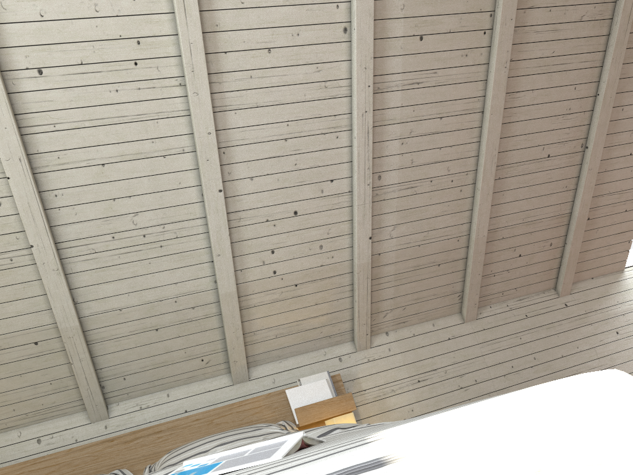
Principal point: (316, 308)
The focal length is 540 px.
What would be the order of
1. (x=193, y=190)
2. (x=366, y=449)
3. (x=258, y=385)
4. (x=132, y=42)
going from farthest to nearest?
(x=258, y=385)
(x=193, y=190)
(x=132, y=42)
(x=366, y=449)

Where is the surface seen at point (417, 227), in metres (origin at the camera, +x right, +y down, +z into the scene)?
(0.45, -0.36, 2.42)

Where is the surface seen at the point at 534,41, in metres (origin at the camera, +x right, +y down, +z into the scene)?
(0.88, -1.08, 2.20)

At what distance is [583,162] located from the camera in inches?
102

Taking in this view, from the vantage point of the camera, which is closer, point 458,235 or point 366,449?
point 366,449

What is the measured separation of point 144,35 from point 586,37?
180cm

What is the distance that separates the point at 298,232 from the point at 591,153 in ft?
4.77

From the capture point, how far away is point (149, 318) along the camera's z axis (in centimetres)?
215

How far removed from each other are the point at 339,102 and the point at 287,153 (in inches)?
10.6

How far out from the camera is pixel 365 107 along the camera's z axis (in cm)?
203

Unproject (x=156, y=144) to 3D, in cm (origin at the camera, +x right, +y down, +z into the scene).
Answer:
(-55, -56, 186)

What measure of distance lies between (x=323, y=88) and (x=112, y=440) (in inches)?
61.6

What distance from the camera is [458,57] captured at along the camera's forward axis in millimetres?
2110

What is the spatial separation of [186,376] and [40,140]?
42.5 inches

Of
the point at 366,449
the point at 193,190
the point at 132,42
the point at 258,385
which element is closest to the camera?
the point at 366,449

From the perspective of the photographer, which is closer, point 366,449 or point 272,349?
point 366,449

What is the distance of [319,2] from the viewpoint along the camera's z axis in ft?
6.01

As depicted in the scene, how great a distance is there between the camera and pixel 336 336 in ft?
8.35

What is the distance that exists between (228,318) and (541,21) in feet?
5.68

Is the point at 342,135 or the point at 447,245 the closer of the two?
the point at 342,135

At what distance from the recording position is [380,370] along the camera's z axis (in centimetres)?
258

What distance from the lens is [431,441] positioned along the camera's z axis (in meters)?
0.55

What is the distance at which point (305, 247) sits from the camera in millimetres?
2256
